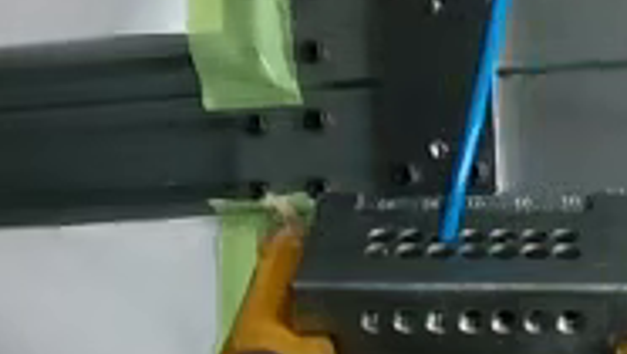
Is pixel <541, 325> further away from the camera than pixel <389, 150>?
Options: No | Yes
=> No
Is pixel <463, 42> further away from the camera than pixel <311, 321>?
Options: Yes | No
=> Yes
Depth estimate for pixel <423, 136>, please.
Options: 0.227 m | 0.420 m | 0.774 m | 0.123 m
=> 0.420 m
Can you estimate how far pixel <227, 315> is from pixel <311, 321>?
Options: 0.584 m | 0.355 m
=> 0.355 m
Give me the depth of pixel <261, 153>.
Options: 2.036 m | 0.459 m | 4.289 m | 0.966 m
=> 0.459 m
